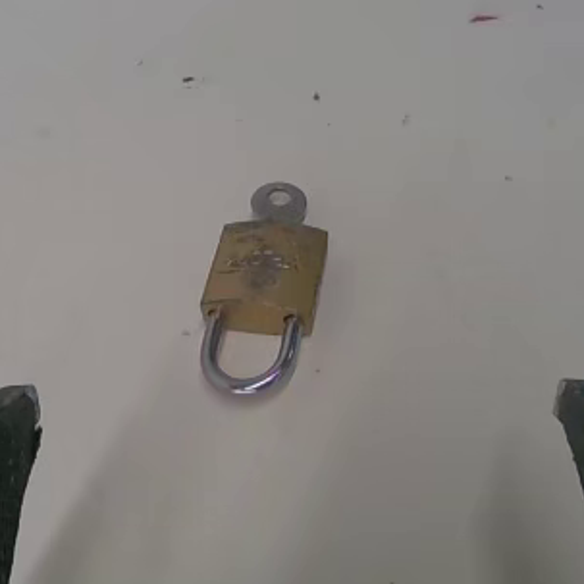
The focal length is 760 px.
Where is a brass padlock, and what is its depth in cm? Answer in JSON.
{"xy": [263, 288], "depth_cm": 15.1}
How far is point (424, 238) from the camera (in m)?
0.160
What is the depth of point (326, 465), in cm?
13.6
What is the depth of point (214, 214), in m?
0.175
